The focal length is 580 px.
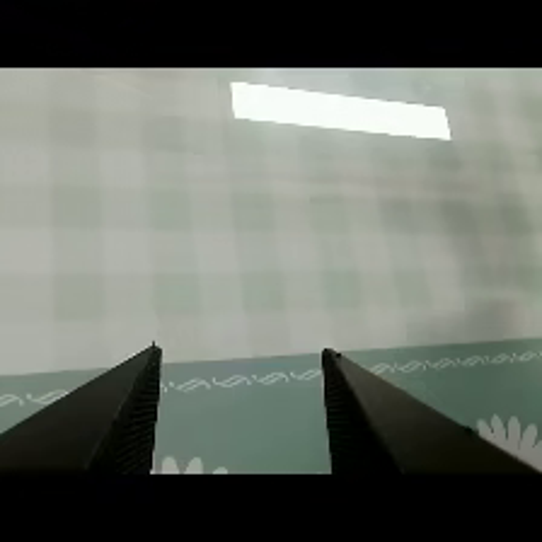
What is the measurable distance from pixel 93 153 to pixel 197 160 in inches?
3.62

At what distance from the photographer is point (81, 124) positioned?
50.2 centimetres

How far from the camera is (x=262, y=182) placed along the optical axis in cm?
54.7

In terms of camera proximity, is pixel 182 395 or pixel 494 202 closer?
pixel 182 395

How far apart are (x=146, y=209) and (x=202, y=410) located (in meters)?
0.175

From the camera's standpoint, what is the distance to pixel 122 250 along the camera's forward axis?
0.476 m

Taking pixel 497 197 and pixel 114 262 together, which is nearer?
pixel 114 262

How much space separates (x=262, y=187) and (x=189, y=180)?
7.0 cm

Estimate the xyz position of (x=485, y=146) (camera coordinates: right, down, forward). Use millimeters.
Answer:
(267, -154, 666)

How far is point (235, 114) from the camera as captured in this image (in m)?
0.561

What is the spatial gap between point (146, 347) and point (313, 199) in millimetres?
219

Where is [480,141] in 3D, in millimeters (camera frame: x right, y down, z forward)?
(261, -159, 666)

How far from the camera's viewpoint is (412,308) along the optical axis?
0.555 m

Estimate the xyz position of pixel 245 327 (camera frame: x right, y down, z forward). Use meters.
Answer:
(-0.006, 0.040, 0.489)

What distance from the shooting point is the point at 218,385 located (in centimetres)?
46.4

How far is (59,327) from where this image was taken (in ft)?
1.435

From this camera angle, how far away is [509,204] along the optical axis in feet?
2.123

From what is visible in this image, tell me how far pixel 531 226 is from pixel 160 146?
41.6cm

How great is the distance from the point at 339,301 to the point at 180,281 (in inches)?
5.83

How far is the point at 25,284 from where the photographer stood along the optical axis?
0.440 metres
